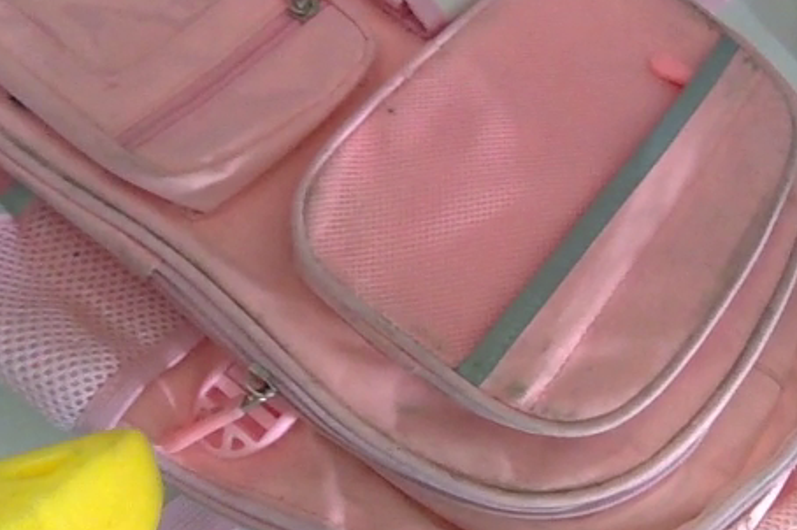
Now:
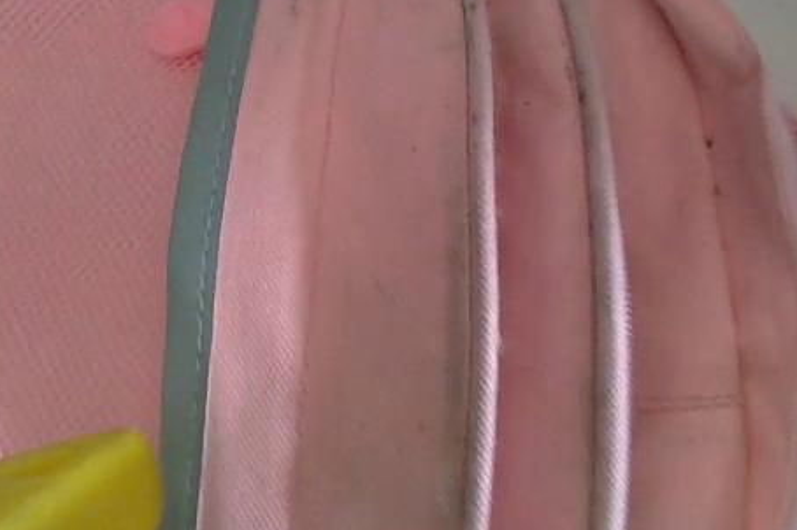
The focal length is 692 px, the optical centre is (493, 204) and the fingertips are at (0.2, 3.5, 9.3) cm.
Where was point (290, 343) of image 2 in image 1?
[669, 201]
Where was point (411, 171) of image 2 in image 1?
[750, 179]
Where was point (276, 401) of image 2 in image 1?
[653, 217]
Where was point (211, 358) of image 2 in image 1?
[640, 184]
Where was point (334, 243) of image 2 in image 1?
[705, 181]
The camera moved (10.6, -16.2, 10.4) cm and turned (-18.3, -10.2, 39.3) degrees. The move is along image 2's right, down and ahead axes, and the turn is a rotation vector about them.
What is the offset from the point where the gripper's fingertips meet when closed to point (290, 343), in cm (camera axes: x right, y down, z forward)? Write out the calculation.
In image 1: (669, 201)
Lens distortion: small
With the camera's turn undone = (669, 201) rotated by (18.3, 10.2, -39.3) degrees = (690, -195)
Shift in y = -195 − 343 = -538 px
Pixels from centre = -195 − 204 = -399 px
Depth = (focal length × move down − pixels from centre × move ahead) ÷ shift = (692 × (-16.2) − (-399) × 10.4) ÷ (-538) = (-11210.4 − (-4149.6)) ÷ (-538) = -7060.8 ÷ (-538) = 13.1 cm
Right of the camera = (x − centre x) × depth ÷ focal length = (290 − 493) × 13.1 ÷ 692 = -3.8 cm
Down from the camera = (y − centre y) × depth ÷ focal length = (343 − 204) × 13.1 ÷ 692 = 2.6 cm
From the fingertips = (right, down, depth) − fingertips = (-3.8, 2.6, 13.1) − (0.2, 3.5, 9.3) = (-4.0, -0.9, 3.8) cm
Would the fingertips close on that exact spot? no
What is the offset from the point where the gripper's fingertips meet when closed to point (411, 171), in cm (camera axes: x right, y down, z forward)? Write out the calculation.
In image 1: (750, 179)
Lens distortion: small
With the camera's turn undone = (750, 179) rotated by (18.3, 10.2, -39.3) degrees = (756, -290)
Shift in y = -290 − 171 = -461 px
Pixels from centre = -290 − 204 = -494 px
Depth = (focal length × move down − pixels from centre × move ahead) ÷ shift = (692 × (-16.2) − (-494) × 10.4) ÷ (-461) = (-11210.4 − (-5137.6)) ÷ (-461) = -6072.8 ÷ (-461) = 13.2 cm
Right of the camera = (x − centre x) × depth ÷ focal length = (411 − 493) × 13.2 ÷ 692 = -1.6 cm
Down from the camera = (y − centre y) × depth ÷ focal length = (171 − 204) × 13.2 ÷ 692 = -0.6 cm
From the fingertips = (right, down, depth) − fingertips = (-1.6, -0.6, 13.2) − (0.2, 3.5, 9.3) = (-1.8, -4.1, 3.9) cm
Would the fingertips close on that exact spot? no
